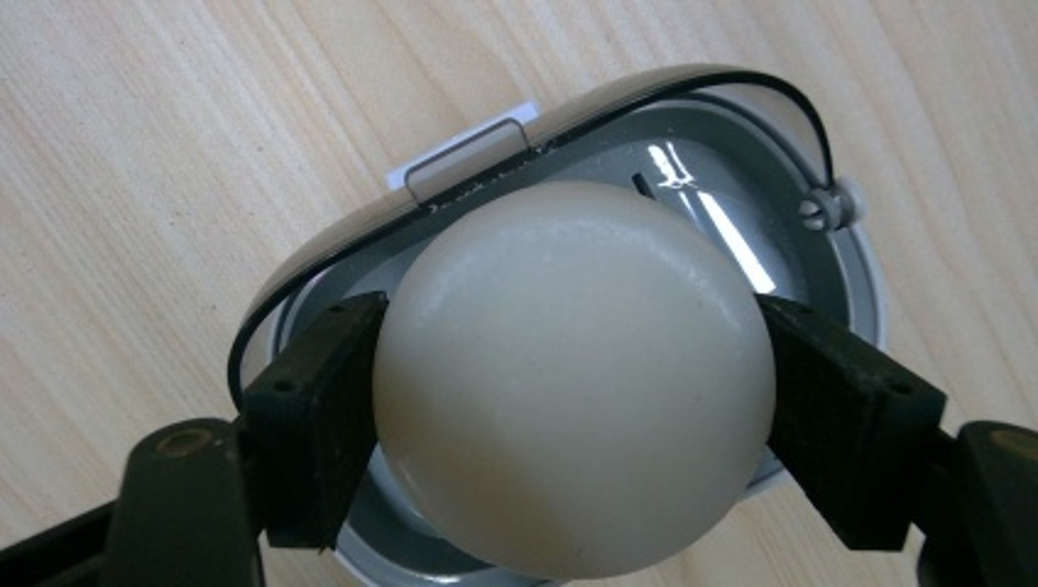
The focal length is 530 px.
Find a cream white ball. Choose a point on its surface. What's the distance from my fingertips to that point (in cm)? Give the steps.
Where the fingertips would meet: pixel (560, 324), depth ≈ 11.2 cm
Cream white ball: pixel (571, 377), depth ≈ 7.7 cm
Ahead = object depth - fingertip depth = 7.7 - 11.2 = -3.5 cm
Right of the fingertips ≈ -0.1 cm
Down from the fingertips ≈ 0.6 cm
Total distance = √(ahead² + right² + down²) = √((-3.5)² + (-0.1)² + 0.6²) = 3.6 cm
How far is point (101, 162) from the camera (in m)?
0.147
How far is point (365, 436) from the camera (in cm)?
8.2
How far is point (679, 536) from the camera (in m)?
0.081
